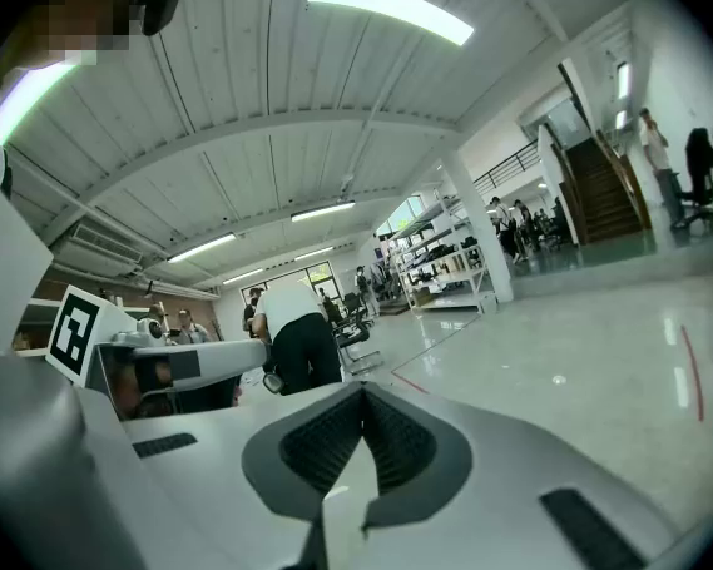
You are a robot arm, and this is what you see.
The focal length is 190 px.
Question: Quick one: depth of the surface at (535, 272)? No need to be exact.
Answer: Roughly 222 cm.

Question: Which is at less depth: the surface at (361, 368) or the surface at (521, 351)?
Answer: The surface at (521, 351) is closest.

Question: Quick one: the surface at (331, 292) nearer the lens than the surface at (216, 199)? Return a boolean.
Answer: False

Question: what is distance of the surface at (331, 224) to the camera
No need to be exact.
Answer: Somewhere near 479 cm.

Question: Tell me if the surface at (420, 306) is nearer to the camera than 260 cm. Return a boolean.
Answer: False

Question: Estimate, in the real 3D scene, the distance from the surface at (216, 199) to the surface at (361, 368). No need to be exact.
Answer: They're about 311 cm apart.

